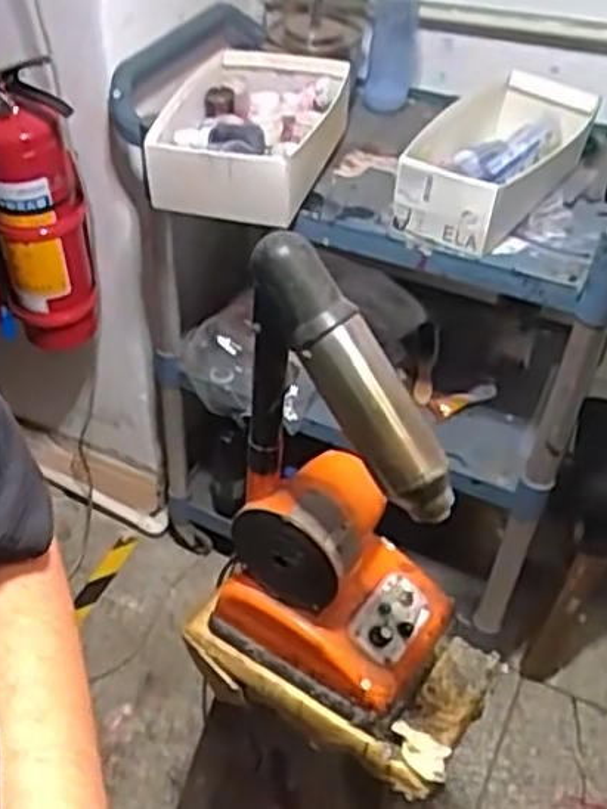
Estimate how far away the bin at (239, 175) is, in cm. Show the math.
Endpoints: (145, 134), (343, 134)
Physical size ≈ 27.0 cm
Apparent size = 343 - 145 = 198 px
Focal length ≈ 870 px
Distance from the camera = focal length * physical size / apparent size = 870 * 27.0 / 198 = 118.6 cm
